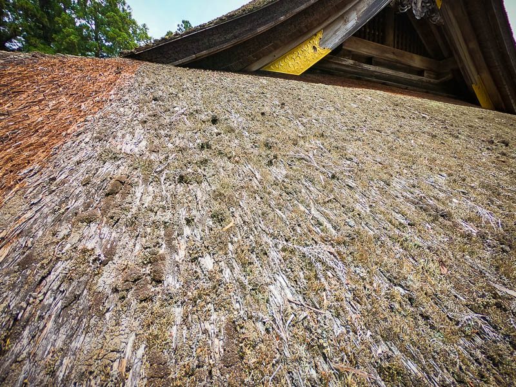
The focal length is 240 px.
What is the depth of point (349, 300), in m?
0.770
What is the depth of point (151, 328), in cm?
70.8
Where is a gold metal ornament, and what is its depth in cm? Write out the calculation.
Pixel: (300, 57)
Edge pixels: (265, 70), (328, 48)
Size in pixels = √((328 - 265)² + (70 - 48)²) = 67 px
True size ≈ 61.7 cm
Depth = focal length × true size / size in pixels = 240 × 61.7 / 67 = 221.0 cm
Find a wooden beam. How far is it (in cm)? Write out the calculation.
Pixel: (384, 75)
Edge pixels: (318, 62), (456, 96)
Size in pixels = √((456 - 318)² + (96 - 62)²) = 142 px
True size ≈ 163.3 cm
Depth = focal length × true size / size in pixels = 240 × 163.3 / 142 = 276.0 cm
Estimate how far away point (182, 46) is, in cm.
179.6
